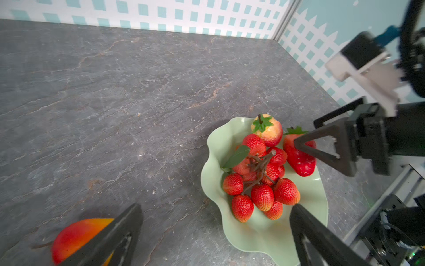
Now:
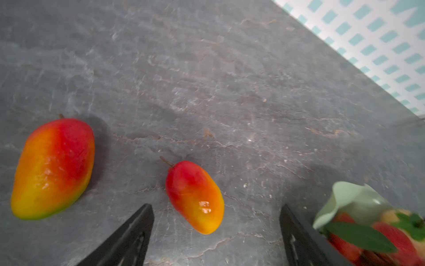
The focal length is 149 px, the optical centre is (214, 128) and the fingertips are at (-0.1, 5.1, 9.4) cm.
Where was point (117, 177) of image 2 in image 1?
out of view
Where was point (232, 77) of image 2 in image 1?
[94, 118]
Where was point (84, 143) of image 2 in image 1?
out of view
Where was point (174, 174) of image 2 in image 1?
[56, 248]
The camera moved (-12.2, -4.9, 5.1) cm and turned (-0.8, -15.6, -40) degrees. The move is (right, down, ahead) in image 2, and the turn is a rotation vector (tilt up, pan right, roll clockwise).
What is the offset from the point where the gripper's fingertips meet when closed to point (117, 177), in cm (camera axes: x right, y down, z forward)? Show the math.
Same point in image 1: out of view, so can't triangulate
Depth ≈ 17.1 cm
Right of the camera ≈ -11.2 cm
Down from the camera ≈ 5.2 cm
From the fingertips = (right, down, depth) − fingertips = (-11.2, 5.2, 17.1) − (-0.1, 5.1, 9.4) = (-11.1, 0.1, 7.7) cm
Between the fingers? no
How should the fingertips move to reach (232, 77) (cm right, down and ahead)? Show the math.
Same point in image 1: (94, 118)
Lens distortion: small
Without the rotation = (94, 118) rotated by (0.8, 15.6, 40) degrees = (176, 65)
Parallax in x = 176 − 232 = -56 px
Pixels from centre = 176 − 214 = -38 px
Depth = (focal length × move right − pixels from centre × move ahead) / parallax = (149 × (-12.2) − (-38) × 5.1) / (-56) = (-1817.8 − (-193.8)) / (-56) = -1624 / (-56) = 29.0 cm
Right of the camera ≈ 3.5 cm
Down from the camera ≈ -9.3 cm
From the fingertips = (right, down, depth) − fingertips = (3.5, -9.3, 29.0) − (-0.1, 5.1, 9.4) = (3.6, -14.4, 19.6) cm
Between the fingers? no
